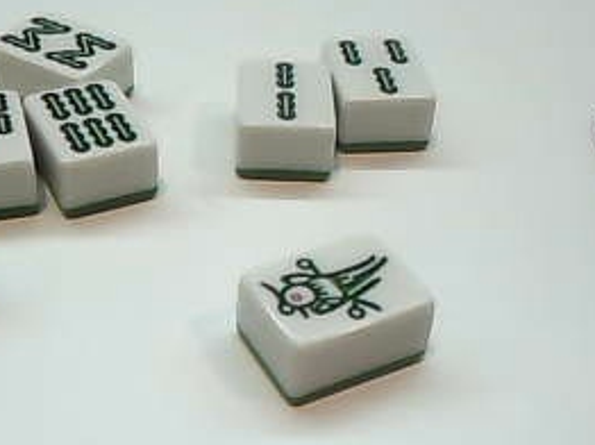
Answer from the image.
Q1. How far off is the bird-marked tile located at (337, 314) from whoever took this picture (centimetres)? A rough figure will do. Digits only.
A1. 26

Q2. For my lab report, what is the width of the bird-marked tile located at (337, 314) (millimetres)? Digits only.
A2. 49

